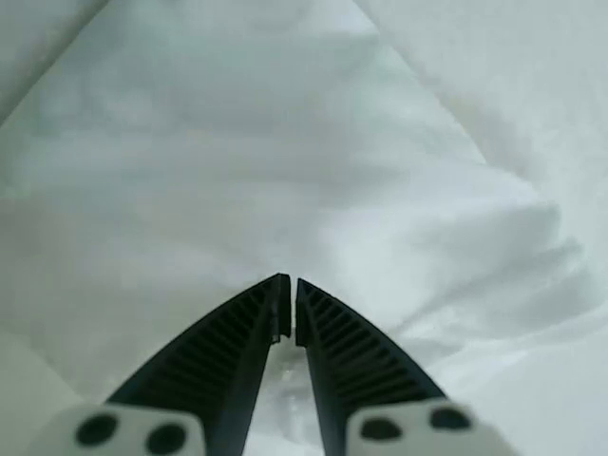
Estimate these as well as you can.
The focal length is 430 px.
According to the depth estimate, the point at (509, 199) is 6.0 inches from the camera.
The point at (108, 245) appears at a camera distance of 6.2 inches.
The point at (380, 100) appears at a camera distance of 5.6 inches.
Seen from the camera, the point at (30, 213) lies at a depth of 6.1 inches.
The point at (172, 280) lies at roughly 6.4 inches from the camera.
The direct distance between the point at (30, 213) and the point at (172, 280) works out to 2.2 inches.
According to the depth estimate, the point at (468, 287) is 6.4 inches from the camera.
